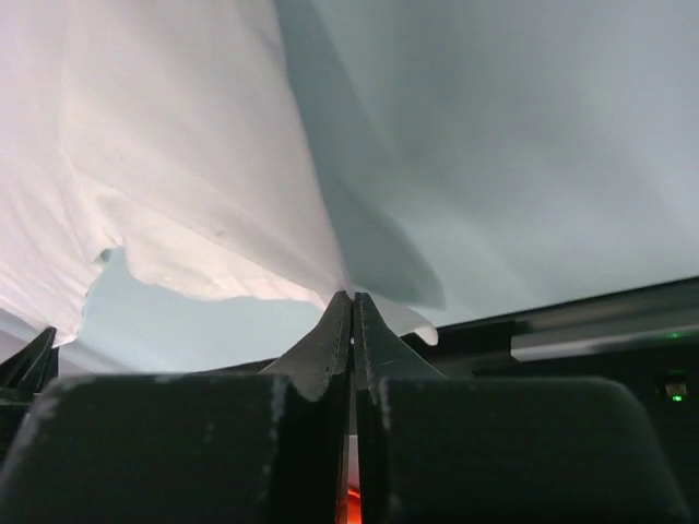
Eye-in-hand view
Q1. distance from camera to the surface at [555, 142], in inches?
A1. 5.0

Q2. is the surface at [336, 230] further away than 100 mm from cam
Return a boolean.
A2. True

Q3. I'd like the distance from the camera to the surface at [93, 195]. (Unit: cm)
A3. 23.6

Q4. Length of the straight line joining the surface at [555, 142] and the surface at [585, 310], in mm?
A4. 97

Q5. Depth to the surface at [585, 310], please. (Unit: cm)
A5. 18.7

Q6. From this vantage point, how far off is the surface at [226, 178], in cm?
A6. 19.8

